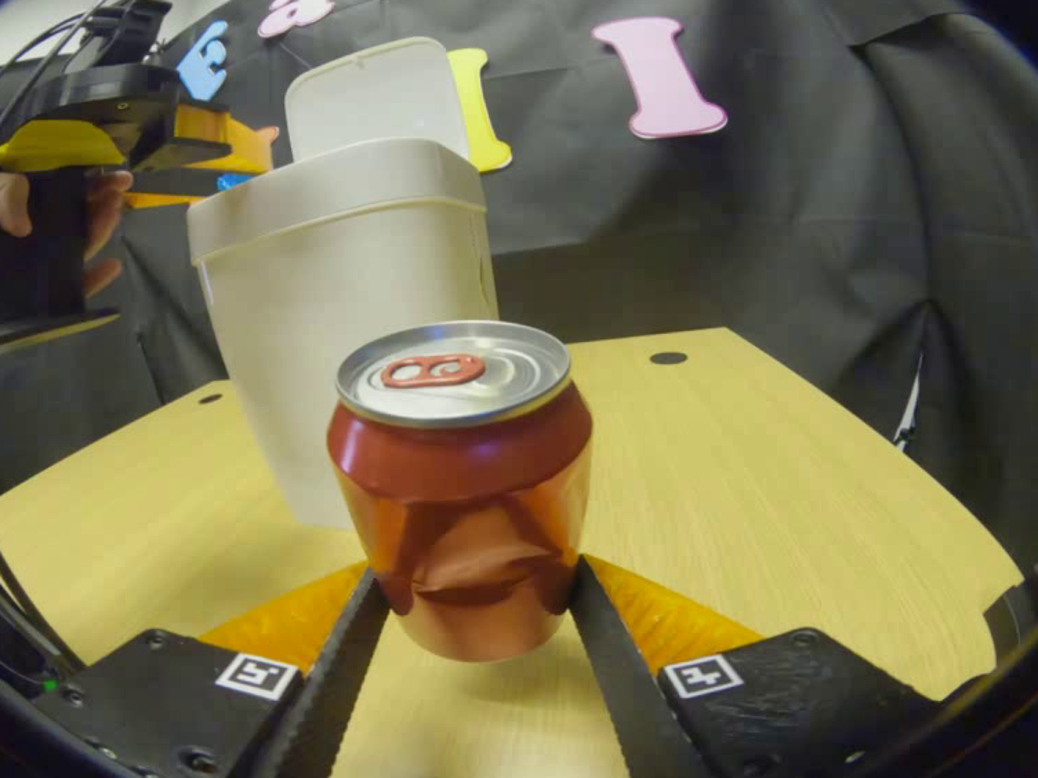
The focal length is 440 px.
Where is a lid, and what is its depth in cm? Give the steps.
Pixel: (463, 373)
Edge pixels: (337, 382), (569, 366)
Size in pixels = √((569 - 337)² + (382 - 366)²) = 233 px
Real size ≈ 5.2 cm
Distance from the camera = focal length · real size / size in pixels = 440 · 5.2 / 233 = 9.8 cm
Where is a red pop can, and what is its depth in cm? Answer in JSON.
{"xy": [457, 437], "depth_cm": 8.3}
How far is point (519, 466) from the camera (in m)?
0.08
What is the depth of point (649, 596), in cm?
10.4
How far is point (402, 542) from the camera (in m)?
0.09
